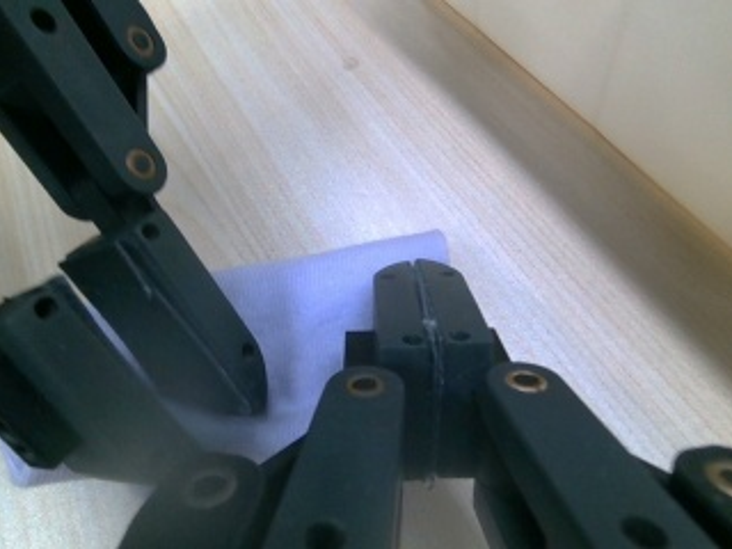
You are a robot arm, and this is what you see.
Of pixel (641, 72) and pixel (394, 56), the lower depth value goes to pixel (641, 72).
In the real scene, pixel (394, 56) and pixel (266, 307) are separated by 121 millimeters, point to point.
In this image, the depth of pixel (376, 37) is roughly 184 millimeters.
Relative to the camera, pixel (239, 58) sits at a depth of 190 millimeters.
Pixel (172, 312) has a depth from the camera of 90 millimeters.
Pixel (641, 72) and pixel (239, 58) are 140 millimeters apart.
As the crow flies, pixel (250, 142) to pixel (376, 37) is 63 millimeters.
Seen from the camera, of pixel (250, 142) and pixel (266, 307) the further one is pixel (250, 142).
